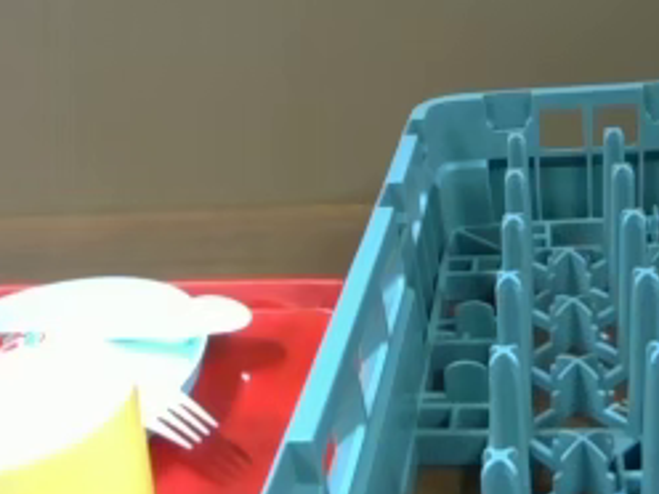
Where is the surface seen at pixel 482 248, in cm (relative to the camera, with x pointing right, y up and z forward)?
(9.3, -0.1, 51.2)

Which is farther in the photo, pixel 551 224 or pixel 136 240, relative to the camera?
pixel 136 240

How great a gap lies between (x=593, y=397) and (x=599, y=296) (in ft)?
0.285

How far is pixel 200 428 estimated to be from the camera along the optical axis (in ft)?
1.291

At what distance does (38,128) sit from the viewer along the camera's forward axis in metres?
0.688

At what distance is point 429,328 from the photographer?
0.440 meters

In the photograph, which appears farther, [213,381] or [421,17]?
[421,17]

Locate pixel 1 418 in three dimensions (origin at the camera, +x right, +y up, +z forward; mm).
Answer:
(-112, -59, 313)

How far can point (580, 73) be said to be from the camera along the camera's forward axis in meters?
0.574

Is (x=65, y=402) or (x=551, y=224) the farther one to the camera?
(x=551, y=224)

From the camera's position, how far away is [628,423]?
350mm

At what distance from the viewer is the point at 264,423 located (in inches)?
16.59

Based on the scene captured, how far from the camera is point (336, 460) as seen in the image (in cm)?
27.0

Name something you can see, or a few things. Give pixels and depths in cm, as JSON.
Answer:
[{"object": "fork", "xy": [184, 418], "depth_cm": 39.7}]

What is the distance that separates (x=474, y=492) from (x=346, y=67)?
1.135 feet

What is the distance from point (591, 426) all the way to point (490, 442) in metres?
0.047

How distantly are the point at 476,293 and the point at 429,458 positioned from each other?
136 mm

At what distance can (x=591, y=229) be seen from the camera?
49.6 cm
